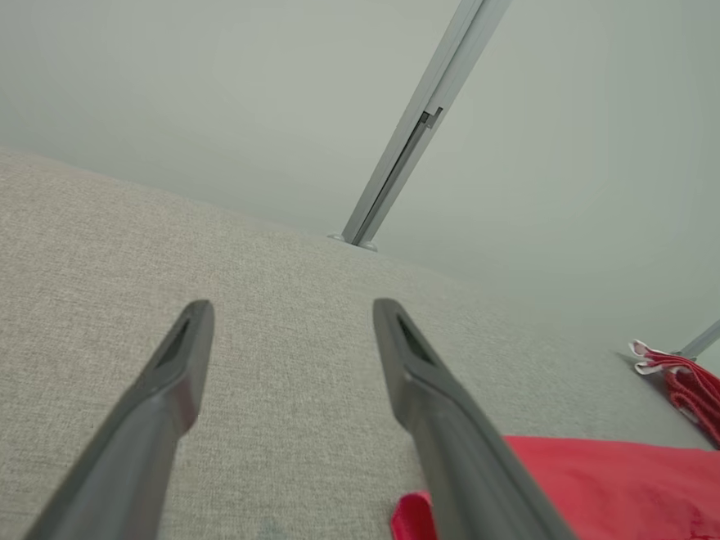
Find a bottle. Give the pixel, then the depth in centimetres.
Not in frame.

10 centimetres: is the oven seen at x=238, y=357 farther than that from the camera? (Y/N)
Oven not found.

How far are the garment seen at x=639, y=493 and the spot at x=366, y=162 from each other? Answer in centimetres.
52.7

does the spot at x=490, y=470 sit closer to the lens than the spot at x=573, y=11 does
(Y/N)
Y.

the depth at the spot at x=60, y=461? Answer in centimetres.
14.1

